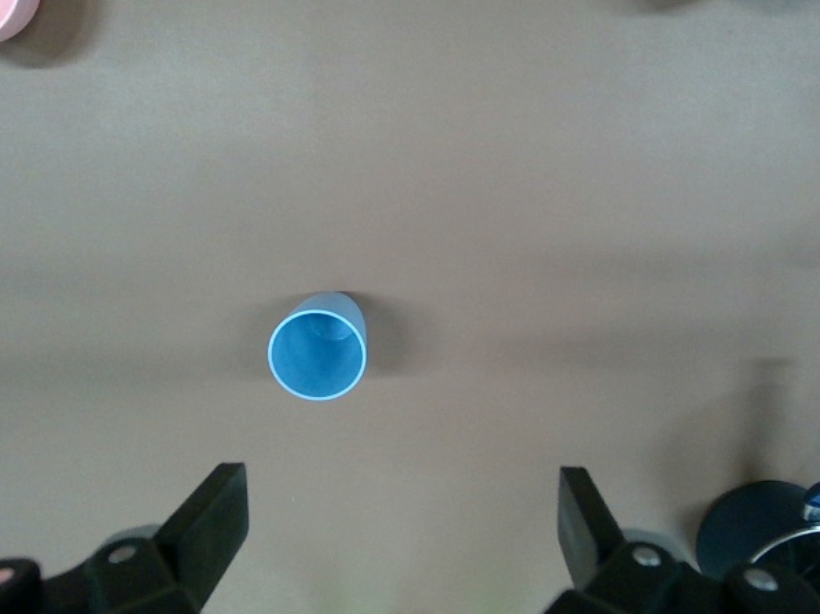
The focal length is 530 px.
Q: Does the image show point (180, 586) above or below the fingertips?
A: below
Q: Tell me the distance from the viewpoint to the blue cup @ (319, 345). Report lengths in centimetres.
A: 51.7
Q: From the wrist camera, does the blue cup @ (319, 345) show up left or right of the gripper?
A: left
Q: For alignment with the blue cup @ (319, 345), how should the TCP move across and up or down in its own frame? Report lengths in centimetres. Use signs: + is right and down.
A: (-10.6, 3.8)
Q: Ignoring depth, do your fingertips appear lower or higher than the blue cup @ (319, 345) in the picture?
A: lower
